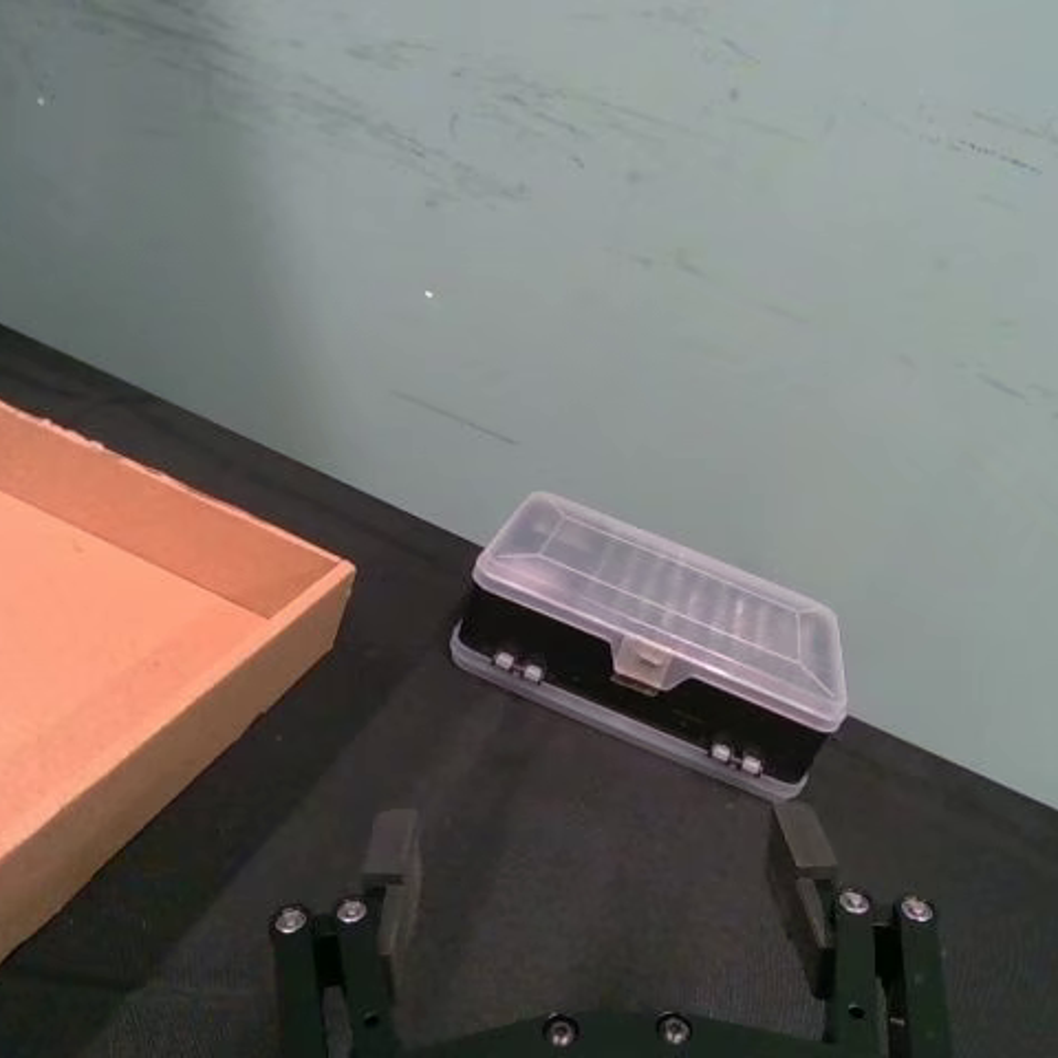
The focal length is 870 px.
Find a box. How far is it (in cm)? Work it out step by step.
Position in the image: (695, 660)
Endpoints: (474, 567), (840, 720)
Apparent size = √((840 - 474)² + (720 - 567)²) = 397 px
Physical size ≈ 15.1 cm
Depth = focal length · physical size / apparent size = 870 · 15.1 / 397 = 33.1 cm
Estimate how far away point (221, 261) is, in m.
0.76
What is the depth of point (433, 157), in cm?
66.5
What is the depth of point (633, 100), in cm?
60.4
